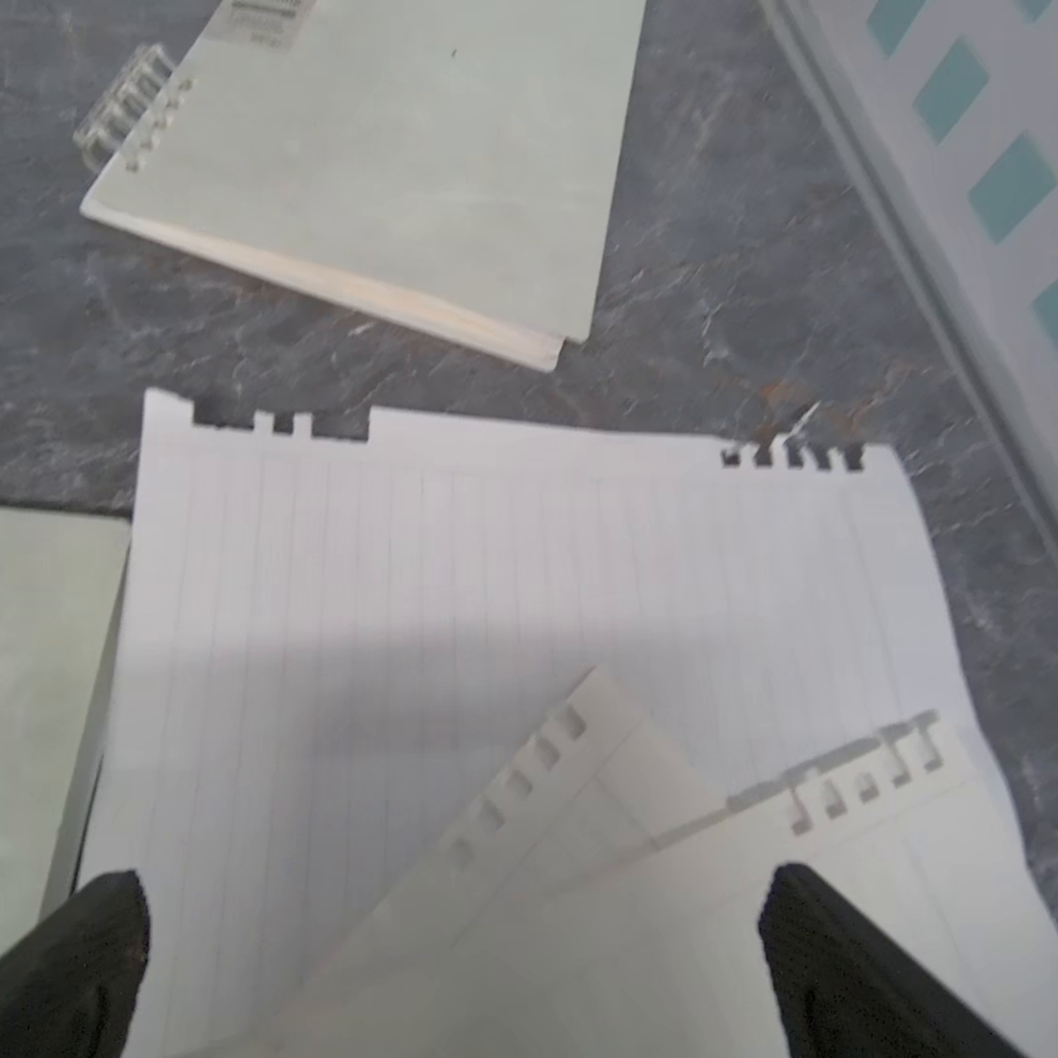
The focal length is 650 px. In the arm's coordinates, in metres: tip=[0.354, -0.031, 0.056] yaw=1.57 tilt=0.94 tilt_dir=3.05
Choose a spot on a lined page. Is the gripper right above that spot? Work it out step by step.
Lined page: pixel (379, 594)
Where the gripper would land: (427, 924)
Offset right in the picture: about -0.014 m
Offset up in the picture: about 0.066 m
Picture right, in the arm's axes = (cos(yaw), sin(yaw)) = (cos(1.57), sin(1.57)) = (0.001, 1.000)
Picture up, in the arm's axes = (-sin(yaw), cos(yaw)) = (-1.000, 0.001)
Move = offset right * picture right + offset up * picture up = -0.014 * (0.001, 1.000) + 0.066 * (-1.000, 0.001) = (-0.066, -0.014) m
Target = tip + move = (0.354, -0.031) + (-0.066, -0.014) = (0.288, -0.045) m
Distance to move = sqrt((-0.066)^2 + (-0.014)^2) = 0.067 m
Lined up (within 0.02 m)? 0.067 >= 0.02, so no
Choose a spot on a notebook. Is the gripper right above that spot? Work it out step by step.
Notebook: pixel (365, 150)
Where the gripper would land: (427, 924)
Offset right in the picture: about -0.027 m
Offset up in the picture: about 0.208 m
Picture right, in the arm's axes = (cos(yaw), sin(yaw)) = (cos(1.57), sin(1.57)) = (0.001, 1.000)
Picture up, in the arm's axes = (-sin(yaw), cos(yaw)) = (-1.000, 0.001)
Move = offset right * picture right + offset up * picture up = -0.027 * (0.001, 1.000) + 0.208 * (-1.000, 0.001) = (-0.208, -0.027) m
Target = tip + move = (0.354, -0.031) + (-0.208, -0.027) = (0.146, -0.058) m
Distance to move = sqrt((-0.208)^2 + (-0.027)^2) = 0.210 m
Lined up (within 0.02 m)? 0.210 >= 0.02, so no
